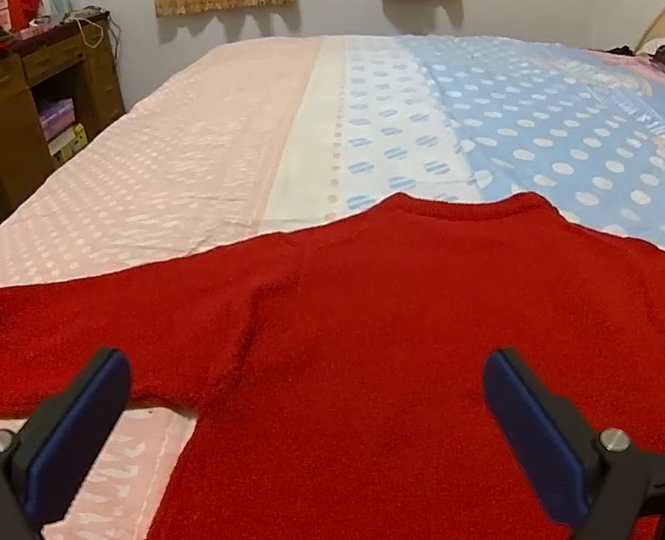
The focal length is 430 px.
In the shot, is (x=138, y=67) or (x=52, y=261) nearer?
(x=52, y=261)

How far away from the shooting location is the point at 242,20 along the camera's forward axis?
6.402 feet

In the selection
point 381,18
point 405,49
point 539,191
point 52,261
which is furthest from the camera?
point 381,18

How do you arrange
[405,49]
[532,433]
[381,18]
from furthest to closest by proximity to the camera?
[381,18], [405,49], [532,433]

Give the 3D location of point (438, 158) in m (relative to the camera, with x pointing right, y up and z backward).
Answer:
(0.133, 0.135, -0.497)

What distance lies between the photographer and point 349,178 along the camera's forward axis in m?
0.465

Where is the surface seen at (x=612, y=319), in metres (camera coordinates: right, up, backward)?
(0.216, -0.043, -0.272)

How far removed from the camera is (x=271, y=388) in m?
0.247

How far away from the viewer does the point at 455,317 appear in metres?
0.287

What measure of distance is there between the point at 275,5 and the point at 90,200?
1.958m

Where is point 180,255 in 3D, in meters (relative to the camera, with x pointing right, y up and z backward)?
(-0.136, 0.011, -0.362)

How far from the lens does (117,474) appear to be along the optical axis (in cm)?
20.2

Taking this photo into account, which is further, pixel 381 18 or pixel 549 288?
pixel 381 18

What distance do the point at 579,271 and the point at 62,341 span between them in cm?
41.4

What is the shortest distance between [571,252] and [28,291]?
18.50 inches

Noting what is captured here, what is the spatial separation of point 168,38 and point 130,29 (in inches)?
9.92

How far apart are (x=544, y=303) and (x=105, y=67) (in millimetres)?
2435

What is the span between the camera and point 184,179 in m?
0.475

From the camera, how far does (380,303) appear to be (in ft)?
0.987

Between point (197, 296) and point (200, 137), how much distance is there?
359mm

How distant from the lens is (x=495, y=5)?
1.833 m

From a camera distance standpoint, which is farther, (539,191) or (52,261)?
(539,191)

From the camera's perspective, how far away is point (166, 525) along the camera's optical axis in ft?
0.574
